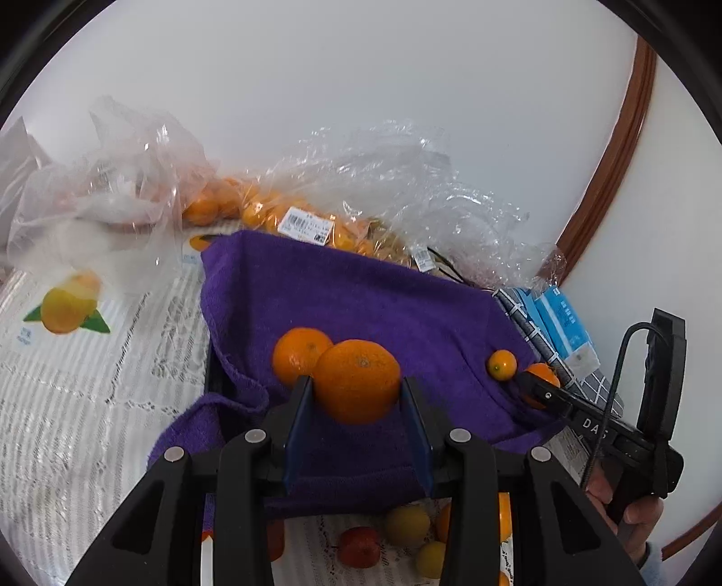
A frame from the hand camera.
Query: What distance is pixel (x=539, y=291) from the camera at?
Result: 45.5 centimeters
Query: please estimate depth for pixel (x=275, y=251)
Result: 23.1 centimeters
Query: hey which is further back, pixel (x=137, y=426) or pixel (x=309, y=115)
Result: Pixel (x=309, y=115)
